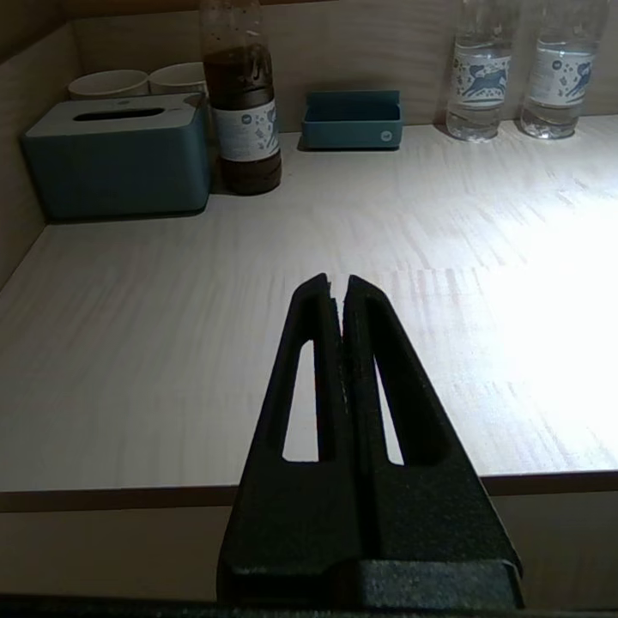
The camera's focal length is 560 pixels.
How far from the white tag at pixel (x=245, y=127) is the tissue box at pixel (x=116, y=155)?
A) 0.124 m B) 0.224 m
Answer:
A
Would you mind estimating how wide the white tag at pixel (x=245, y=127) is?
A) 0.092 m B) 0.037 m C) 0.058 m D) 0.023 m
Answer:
C
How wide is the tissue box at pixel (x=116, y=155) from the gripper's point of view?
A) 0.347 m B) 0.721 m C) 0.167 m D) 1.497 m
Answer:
C
